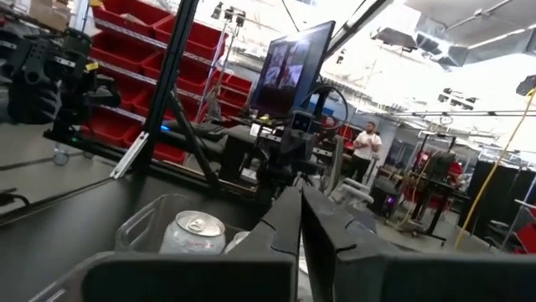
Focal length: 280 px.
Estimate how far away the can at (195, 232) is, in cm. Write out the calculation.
Real size ≈ 6.0 cm
Edges: (165, 232), (224, 233)
Size in the image = √((224 − 165)² + (233 − 232)²) = 59 px
Distance from the camera = focal length × real size ÷ size in the image = 280 × 6.0 ÷ 59 = 28.5 cm
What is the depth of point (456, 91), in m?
4.92
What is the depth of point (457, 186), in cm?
485.1
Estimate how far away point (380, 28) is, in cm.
413.3
